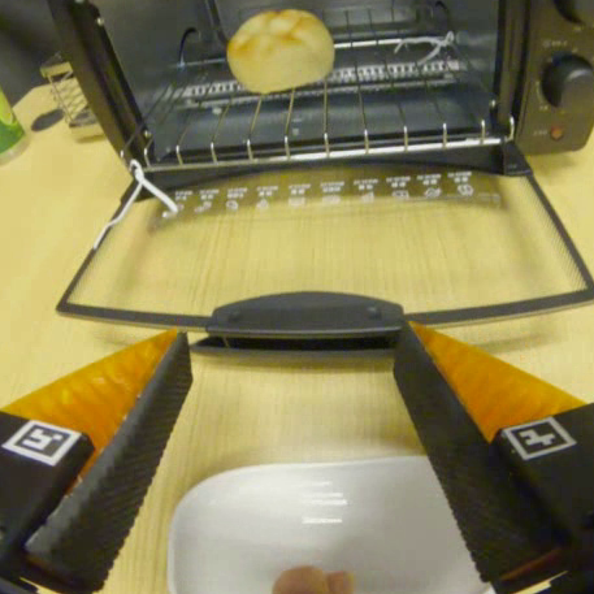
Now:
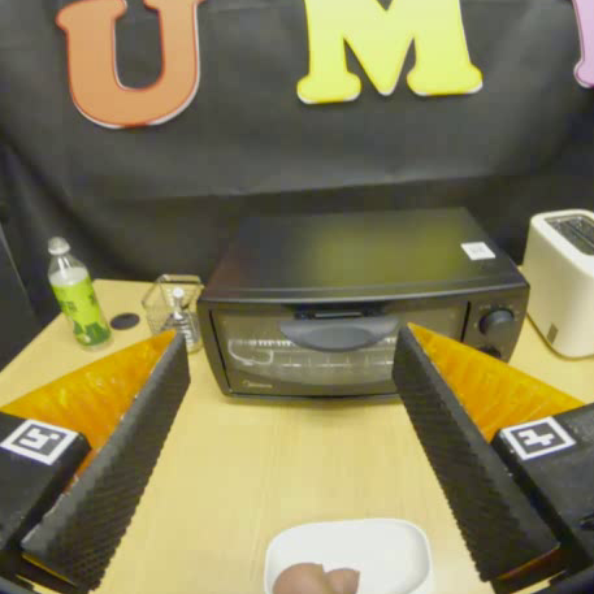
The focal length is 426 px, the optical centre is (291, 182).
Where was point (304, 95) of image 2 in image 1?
out of view
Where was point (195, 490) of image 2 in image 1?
[78, 345]
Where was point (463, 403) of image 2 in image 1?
on the gripper
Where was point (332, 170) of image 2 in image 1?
out of view
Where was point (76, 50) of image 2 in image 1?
out of view
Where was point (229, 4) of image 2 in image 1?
out of view
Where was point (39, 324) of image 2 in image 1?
out of view
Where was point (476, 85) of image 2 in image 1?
out of view
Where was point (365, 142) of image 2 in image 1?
out of view
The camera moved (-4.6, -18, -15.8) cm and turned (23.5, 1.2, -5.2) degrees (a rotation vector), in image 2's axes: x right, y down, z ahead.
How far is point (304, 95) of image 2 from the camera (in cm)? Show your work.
In image 1: out of view, so can't triangulate
Depth by eye: about 73.9 cm
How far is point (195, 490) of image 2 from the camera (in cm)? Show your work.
In image 1: (78, 345)
Lens distortion: too large to triangulate
Depth by eye: about 30.8 cm
